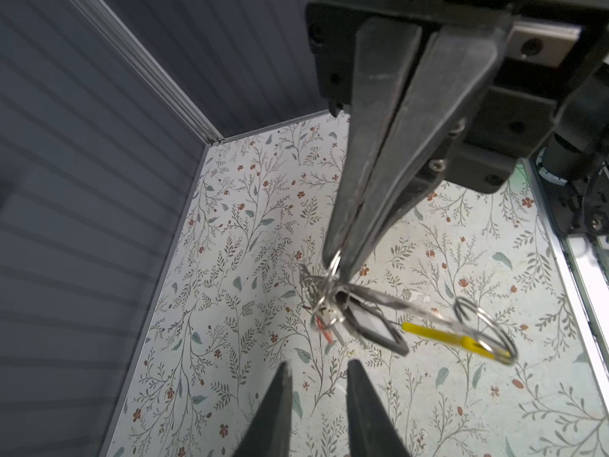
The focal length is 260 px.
Input: the depth at the spot at (245, 124)?
Output: 77.4 cm
Input: What distance separates the spot at (512, 49) from the spot at (242, 40)?
Output: 61.8 cm
Input: how far away is the spot at (512, 49) from the camera in this shot
Output: 8.4 cm
Input: Estimate depth: the spot at (18, 363).
Output: 41.9 cm
Input: Compared to the spot at (48, 422), how much farther from the lens is the spot at (242, 40)?
Output: 12.5 cm
Input: What distance is the spot at (64, 147) from the camera at?
Output: 49.4 cm
Input: depth from camera for the spot at (194, 130)
Output: 77.5 cm
